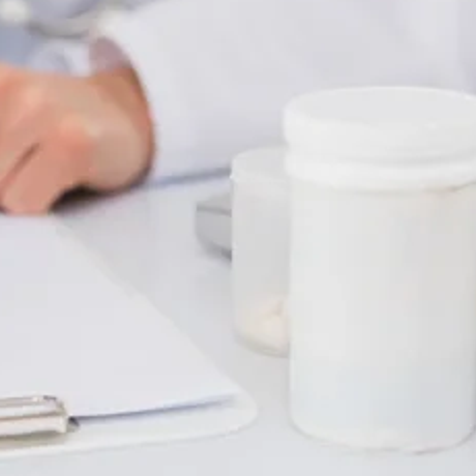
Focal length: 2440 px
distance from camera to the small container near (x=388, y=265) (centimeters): 64.1
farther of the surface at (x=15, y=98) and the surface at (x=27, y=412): surface at (x=15, y=98)
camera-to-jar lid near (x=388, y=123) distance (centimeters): 63.2
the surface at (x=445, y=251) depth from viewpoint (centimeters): 64.1
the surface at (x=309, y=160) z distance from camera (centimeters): 64.5
